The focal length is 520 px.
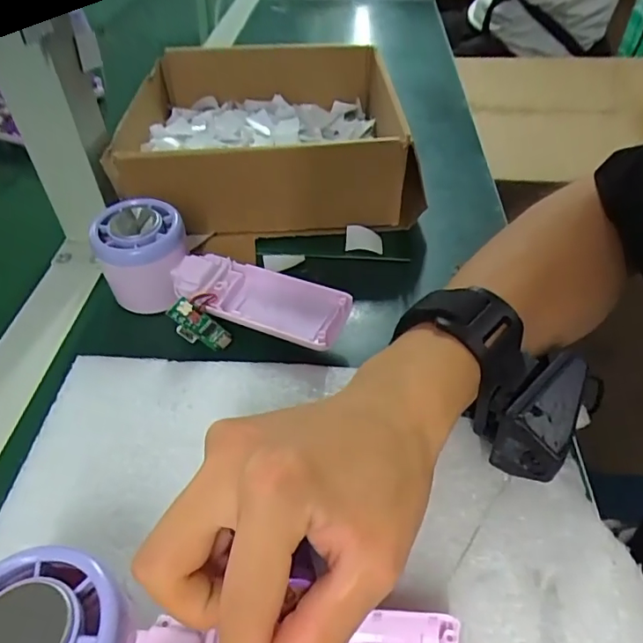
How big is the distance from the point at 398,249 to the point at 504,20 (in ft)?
3.03

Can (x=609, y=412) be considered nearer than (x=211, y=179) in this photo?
No

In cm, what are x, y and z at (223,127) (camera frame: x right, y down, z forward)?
(-8.7, -17.2, 45.7)

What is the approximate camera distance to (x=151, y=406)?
280 millimetres

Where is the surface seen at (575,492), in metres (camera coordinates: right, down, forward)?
(0.119, 0.080, 0.241)

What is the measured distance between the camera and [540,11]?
3.360ft

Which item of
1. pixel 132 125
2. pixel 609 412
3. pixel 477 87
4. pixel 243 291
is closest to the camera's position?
pixel 243 291

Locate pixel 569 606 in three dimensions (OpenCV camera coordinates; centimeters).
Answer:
(9.9, 11.4, 20.7)

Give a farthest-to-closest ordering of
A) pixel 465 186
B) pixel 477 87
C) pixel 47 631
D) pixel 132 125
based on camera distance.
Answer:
pixel 477 87 → pixel 465 186 → pixel 132 125 → pixel 47 631

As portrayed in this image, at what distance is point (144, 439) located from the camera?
0.873 ft

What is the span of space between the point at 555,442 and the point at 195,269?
22.4cm

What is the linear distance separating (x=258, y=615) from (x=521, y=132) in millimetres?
779

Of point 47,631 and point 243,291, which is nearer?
point 47,631

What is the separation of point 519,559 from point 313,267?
0.23m

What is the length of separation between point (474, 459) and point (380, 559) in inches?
4.15

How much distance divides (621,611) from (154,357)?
255mm

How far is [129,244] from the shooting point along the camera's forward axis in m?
0.31

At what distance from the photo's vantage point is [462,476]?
0.25 m

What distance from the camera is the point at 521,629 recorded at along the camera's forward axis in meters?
0.20

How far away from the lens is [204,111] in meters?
0.49

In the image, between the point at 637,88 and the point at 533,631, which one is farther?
the point at 637,88

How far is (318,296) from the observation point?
315mm

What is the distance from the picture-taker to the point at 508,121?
736 mm
